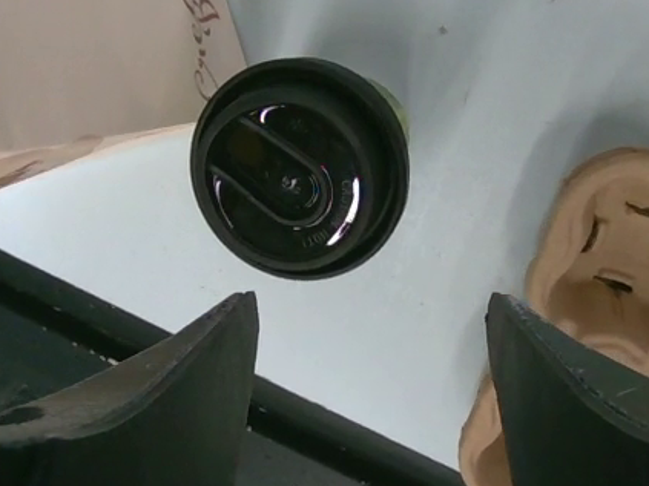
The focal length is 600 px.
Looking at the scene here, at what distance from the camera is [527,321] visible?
11.6 centimetres

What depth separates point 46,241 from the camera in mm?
416

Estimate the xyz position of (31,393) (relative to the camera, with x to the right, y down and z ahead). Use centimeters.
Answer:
(-21.7, 11.1, 45.9)

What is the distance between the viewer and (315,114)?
0.705 feet

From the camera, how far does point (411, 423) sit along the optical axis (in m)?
0.392

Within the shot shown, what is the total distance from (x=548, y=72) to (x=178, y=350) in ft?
0.871

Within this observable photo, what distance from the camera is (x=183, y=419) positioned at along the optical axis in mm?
92

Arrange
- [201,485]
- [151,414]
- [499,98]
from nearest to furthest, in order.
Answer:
[151,414]
[201,485]
[499,98]

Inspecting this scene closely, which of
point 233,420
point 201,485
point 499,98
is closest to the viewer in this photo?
point 201,485

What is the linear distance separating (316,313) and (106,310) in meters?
0.153

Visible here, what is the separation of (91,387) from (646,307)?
298mm

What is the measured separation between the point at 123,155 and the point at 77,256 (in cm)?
8.3

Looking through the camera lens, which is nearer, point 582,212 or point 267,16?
point 582,212

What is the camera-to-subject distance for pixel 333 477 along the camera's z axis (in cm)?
41.7

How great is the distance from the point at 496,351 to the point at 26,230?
373 mm

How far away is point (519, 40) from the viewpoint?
0.301 m

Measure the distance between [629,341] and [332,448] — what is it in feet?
0.715

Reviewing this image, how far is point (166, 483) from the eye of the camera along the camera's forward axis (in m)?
0.086

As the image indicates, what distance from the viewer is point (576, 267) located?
0.312 m

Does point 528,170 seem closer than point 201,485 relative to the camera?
No

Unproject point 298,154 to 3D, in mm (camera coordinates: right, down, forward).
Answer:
(-10, -33, 219)

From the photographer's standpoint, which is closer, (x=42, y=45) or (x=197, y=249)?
(x=42, y=45)

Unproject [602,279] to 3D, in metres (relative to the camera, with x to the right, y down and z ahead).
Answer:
(0.151, 0.020, 0.313)
